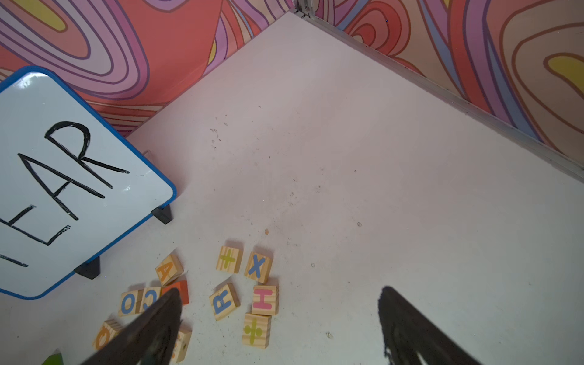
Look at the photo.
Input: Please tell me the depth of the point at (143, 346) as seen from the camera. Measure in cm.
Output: around 7.0 cm
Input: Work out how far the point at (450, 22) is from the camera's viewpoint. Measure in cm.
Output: around 29.6 cm
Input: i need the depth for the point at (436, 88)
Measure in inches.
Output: around 14.2 in
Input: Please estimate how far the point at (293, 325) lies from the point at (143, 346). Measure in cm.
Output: around 21.8 cm
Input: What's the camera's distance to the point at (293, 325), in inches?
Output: around 9.8 in
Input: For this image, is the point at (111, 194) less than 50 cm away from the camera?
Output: yes
